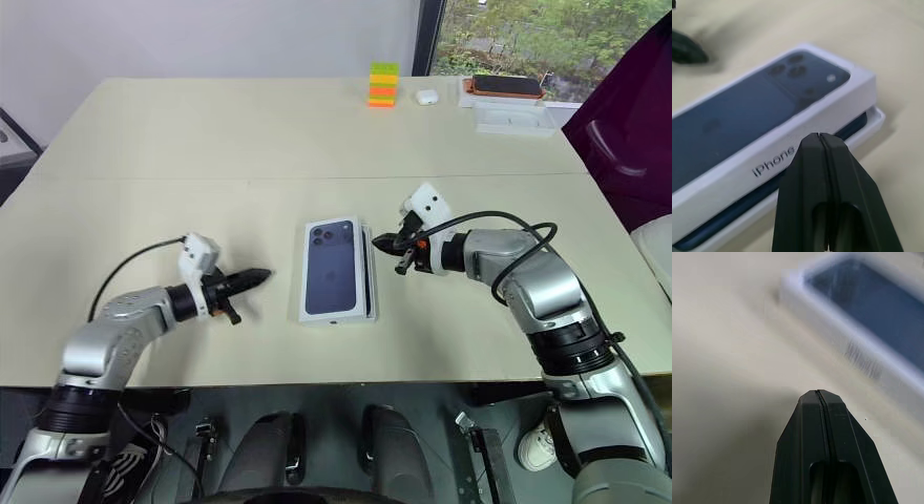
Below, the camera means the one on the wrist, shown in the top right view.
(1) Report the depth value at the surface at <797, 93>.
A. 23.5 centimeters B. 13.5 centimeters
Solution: B
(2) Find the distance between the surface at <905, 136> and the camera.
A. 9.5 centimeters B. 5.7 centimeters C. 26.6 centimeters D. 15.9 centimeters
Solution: D
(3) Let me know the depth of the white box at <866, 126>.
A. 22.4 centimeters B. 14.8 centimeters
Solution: B
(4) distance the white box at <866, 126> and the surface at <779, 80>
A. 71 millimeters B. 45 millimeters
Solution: A
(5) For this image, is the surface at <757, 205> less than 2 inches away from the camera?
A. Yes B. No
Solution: B
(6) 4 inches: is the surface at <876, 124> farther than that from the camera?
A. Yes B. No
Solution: A
